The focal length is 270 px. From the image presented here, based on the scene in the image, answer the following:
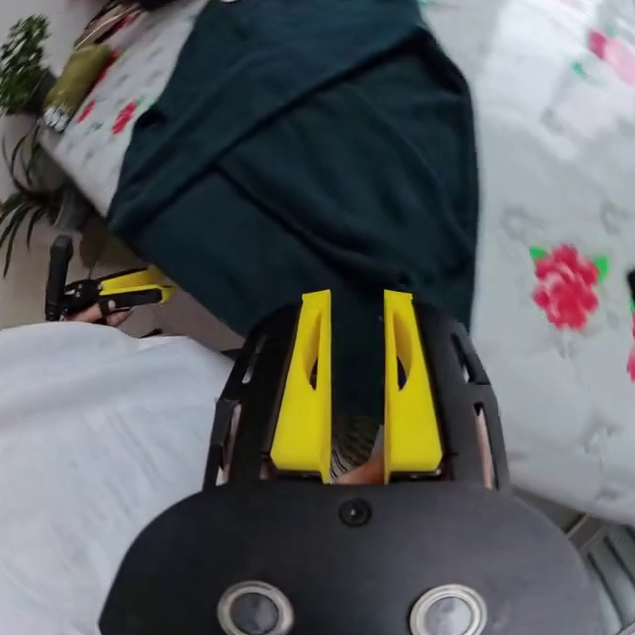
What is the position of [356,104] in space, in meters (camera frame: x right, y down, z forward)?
(0.045, -0.274, 0.283)

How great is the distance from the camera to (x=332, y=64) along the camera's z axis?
0.284 meters

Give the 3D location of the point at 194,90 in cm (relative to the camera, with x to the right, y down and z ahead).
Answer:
(-23.5, -40.5, 36.2)

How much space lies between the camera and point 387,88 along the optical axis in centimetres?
27.0

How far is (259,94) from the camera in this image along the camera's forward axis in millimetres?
321

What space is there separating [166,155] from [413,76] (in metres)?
0.408

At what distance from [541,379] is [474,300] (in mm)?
126

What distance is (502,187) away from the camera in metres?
0.246

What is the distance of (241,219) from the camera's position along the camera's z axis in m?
0.343

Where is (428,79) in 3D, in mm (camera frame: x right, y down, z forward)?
(140, -310, 253)

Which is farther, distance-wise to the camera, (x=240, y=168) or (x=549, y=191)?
(x=240, y=168)

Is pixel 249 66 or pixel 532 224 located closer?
pixel 532 224

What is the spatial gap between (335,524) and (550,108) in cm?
47.7

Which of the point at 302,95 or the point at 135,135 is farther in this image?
the point at 135,135

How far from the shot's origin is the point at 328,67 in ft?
0.939

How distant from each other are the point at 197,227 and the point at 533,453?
544 mm

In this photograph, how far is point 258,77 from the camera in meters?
0.322

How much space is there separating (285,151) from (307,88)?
10.7 cm

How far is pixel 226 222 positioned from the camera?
1.153ft

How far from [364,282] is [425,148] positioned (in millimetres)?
179

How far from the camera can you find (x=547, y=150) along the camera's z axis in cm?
22.1
